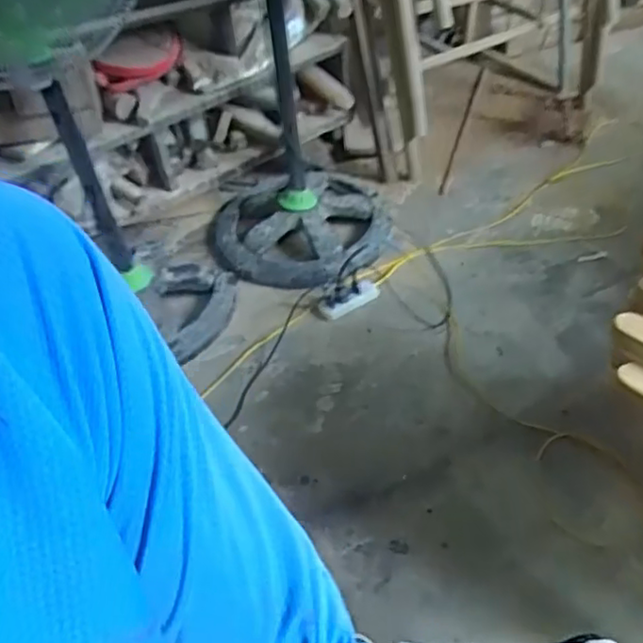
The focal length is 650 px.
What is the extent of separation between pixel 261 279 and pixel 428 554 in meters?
0.798

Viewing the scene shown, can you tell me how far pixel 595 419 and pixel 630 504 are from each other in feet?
0.543

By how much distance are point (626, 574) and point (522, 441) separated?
281 mm

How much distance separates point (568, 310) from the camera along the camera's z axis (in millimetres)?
1447

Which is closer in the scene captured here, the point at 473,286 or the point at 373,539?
the point at 373,539

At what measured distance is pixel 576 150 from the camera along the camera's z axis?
1956 millimetres

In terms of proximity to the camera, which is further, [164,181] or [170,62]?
[164,181]

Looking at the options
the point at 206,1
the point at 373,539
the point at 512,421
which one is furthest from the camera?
the point at 206,1

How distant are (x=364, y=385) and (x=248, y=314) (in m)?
0.379

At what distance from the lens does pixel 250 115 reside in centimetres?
162.2

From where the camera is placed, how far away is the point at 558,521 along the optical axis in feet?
3.738

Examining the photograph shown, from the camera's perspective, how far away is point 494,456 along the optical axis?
1236 mm

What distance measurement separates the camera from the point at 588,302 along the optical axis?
1460mm

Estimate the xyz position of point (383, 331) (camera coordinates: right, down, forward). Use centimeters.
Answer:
(14.0, 2.2, 146.4)

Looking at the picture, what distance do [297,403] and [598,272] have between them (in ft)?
2.619

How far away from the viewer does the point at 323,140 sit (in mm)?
1991

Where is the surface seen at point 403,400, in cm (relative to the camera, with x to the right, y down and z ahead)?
(17.0, 16.2, 133.8)

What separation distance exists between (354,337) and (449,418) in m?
0.284

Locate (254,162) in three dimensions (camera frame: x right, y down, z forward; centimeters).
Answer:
(-18.4, -43.5, 175.8)

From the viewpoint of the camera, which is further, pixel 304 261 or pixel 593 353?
pixel 304 261

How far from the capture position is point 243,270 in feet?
5.350

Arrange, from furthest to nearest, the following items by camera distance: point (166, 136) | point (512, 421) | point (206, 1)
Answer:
point (166, 136) → point (206, 1) → point (512, 421)

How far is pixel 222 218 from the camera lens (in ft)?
5.929
